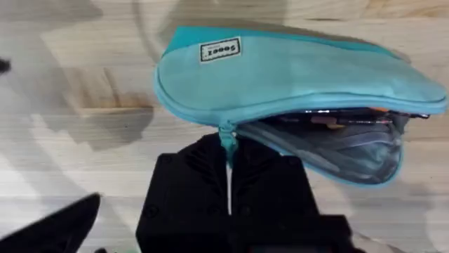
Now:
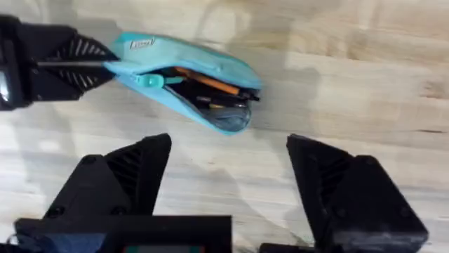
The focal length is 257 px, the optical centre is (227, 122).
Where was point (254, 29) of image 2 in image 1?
out of view
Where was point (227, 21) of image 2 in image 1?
out of view
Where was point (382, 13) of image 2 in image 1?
out of view
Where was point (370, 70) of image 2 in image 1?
out of view
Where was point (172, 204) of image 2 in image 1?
hidden
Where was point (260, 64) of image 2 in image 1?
[404, 46]
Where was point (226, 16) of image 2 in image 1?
out of view
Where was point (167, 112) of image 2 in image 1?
hidden
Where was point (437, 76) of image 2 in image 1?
out of view
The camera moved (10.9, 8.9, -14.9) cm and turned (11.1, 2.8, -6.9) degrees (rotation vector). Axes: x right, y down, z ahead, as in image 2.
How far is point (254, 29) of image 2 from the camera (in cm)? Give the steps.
Match in image 1: out of view, so can't triangulate
Depth by eye ~ 39.1 cm
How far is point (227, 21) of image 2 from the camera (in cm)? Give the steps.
Match in image 1: out of view, so can't triangulate
Depth by eye ~ 38.7 cm
